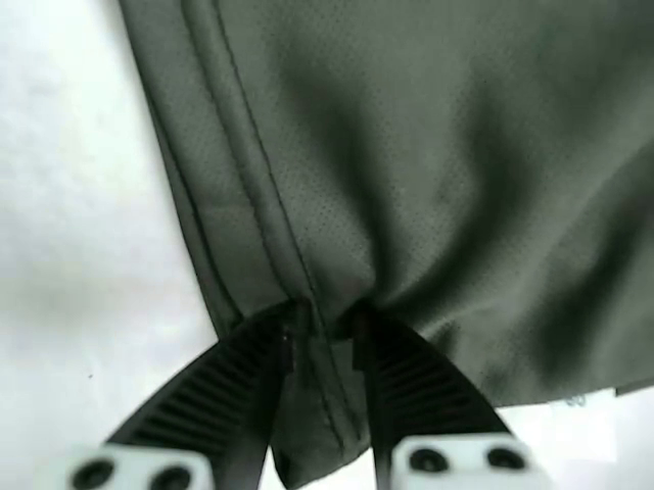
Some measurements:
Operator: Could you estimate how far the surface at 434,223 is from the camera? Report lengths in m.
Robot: 0.120 metres, roughly.
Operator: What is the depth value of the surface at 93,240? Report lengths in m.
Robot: The depth is 0.118 metres.
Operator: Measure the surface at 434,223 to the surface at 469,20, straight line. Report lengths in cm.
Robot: Roughly 4.8 centimetres in a straight line.
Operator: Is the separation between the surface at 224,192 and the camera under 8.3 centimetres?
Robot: nope
